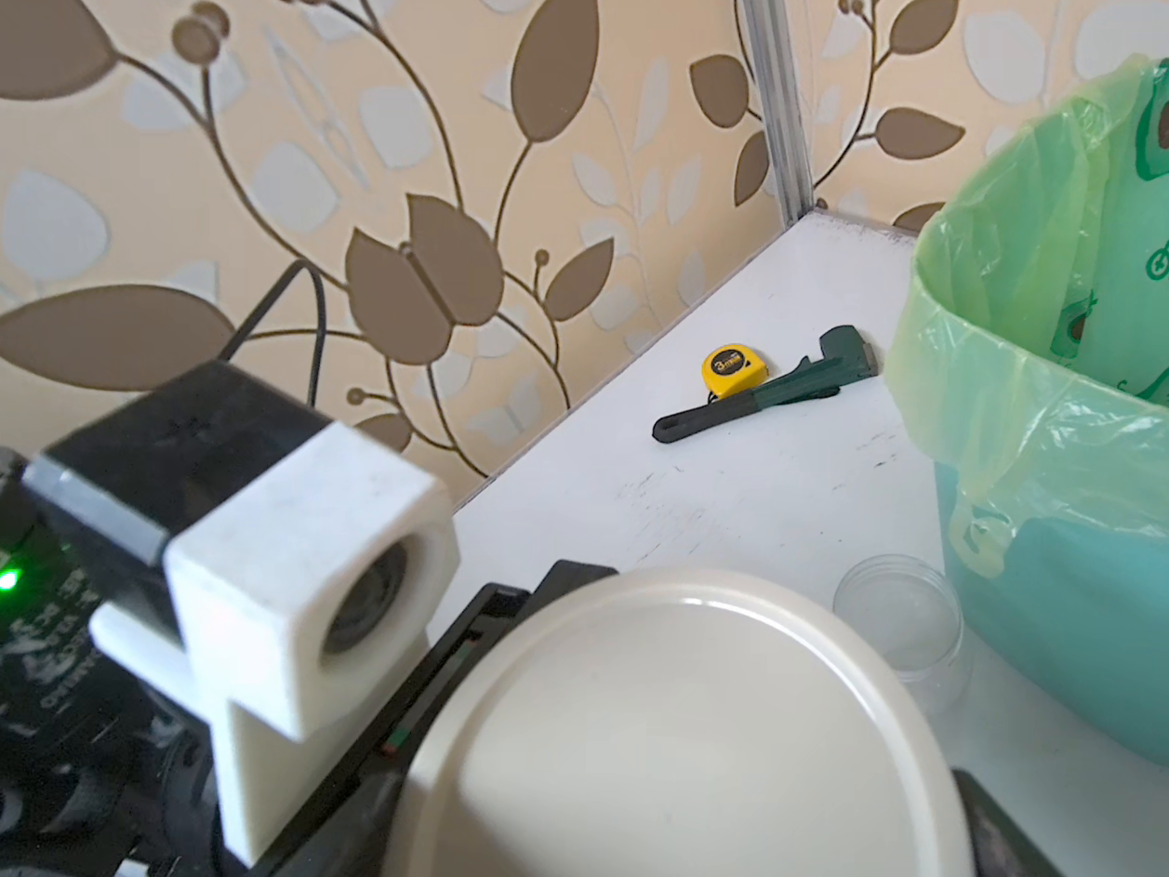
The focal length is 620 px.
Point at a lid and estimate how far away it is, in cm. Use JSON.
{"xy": [680, 837], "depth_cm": 9.0}
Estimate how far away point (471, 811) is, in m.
0.093
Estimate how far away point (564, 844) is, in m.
0.090
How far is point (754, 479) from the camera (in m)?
0.566
